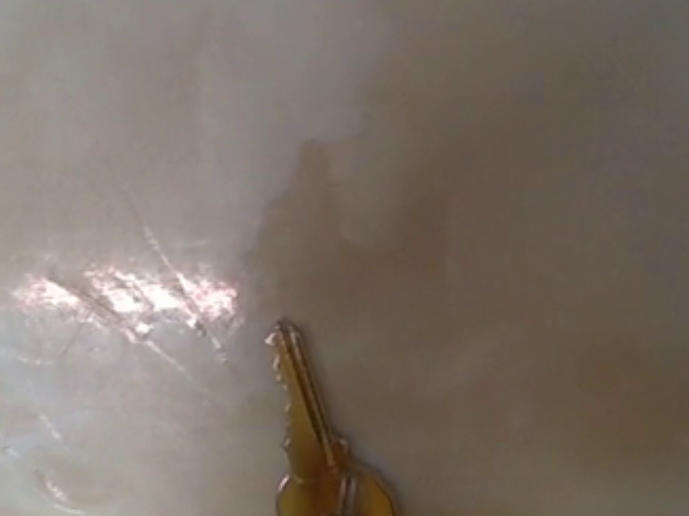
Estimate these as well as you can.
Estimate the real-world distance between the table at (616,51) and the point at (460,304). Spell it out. Three centimetres.
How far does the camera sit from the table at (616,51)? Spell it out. Seven centimetres.
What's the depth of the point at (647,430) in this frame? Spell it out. Eight centimetres.
